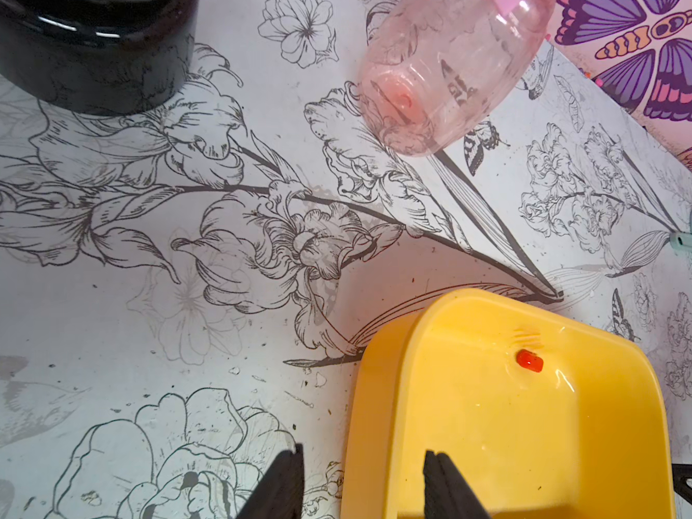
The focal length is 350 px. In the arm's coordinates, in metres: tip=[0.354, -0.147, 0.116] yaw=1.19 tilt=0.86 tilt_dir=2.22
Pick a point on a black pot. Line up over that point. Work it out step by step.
Black pot: pixel (100, 59)
Where the gripper would land: (264, 421)
Error right in the image: about -0.084 m
Error up in the image: about 0.138 m
Image right, in the arm's axes = (cos(yaw), sin(yaw)) = (cos(1.19), sin(1.19)) = (0.372, 0.928)
Image up, in the arm's axes = (-sin(yaw), cos(yaw)) = (-0.928, 0.372)
Move = error right * image right + error up * image up = -0.084 * (0.372, 0.928) + 0.138 * (-0.928, 0.372) = (-0.159, -0.027) m
New position = tip + move = (0.354, -0.147) + (-0.159, -0.027) = (0.195, -0.174) m
Length of the move = sqrt((-0.159)^2 + (-0.027)^2) = 0.161 m
Lined up to begin with (within 0.02 m)? 0.161 >= 0.02, so no
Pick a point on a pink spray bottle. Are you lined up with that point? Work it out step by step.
Pink spray bottle: pixel (453, 49)
Where the gripper would land: (264, 421)
Error right in the image: about 0.066 m
Error up in the image: about 0.178 m
Image right, in the arm's axes = (cos(yaw), sin(yaw)) = (cos(1.19), sin(1.19)) = (0.372, 0.928)
Image up, in the arm's axes = (-sin(yaw), cos(yaw)) = (-0.928, 0.372)
Move = error right * image right + error up * image up = 0.066 * (0.372, 0.928) + 0.178 * (-0.928, 0.372) = (-0.141, 0.127) m
New position = tip + move = (0.354, -0.147) + (-0.141, 0.127) = (0.213, -0.020) m
Length of the move = sqrt((-0.141)^2 + 0.127^2) = 0.190 m
Lined up (within 0.02 m)? 0.190 >= 0.02, so no
